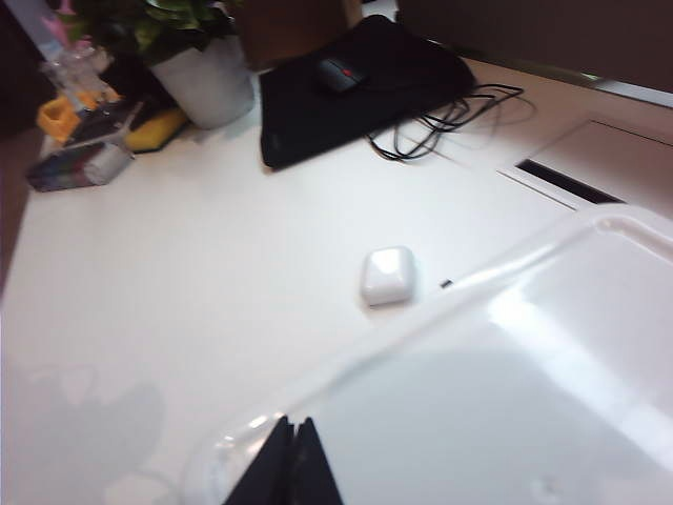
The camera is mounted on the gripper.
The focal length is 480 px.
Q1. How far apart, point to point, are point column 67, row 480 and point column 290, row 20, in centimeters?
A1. About 76.9 cm, straight-line.

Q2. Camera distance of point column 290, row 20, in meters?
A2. Estimated at 0.852 m.

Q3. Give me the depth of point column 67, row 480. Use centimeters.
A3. Approximately 36.1 cm.

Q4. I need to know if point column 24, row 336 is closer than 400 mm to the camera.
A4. nope

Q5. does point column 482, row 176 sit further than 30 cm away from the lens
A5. yep

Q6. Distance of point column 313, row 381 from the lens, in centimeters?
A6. Approximately 34.1 cm.

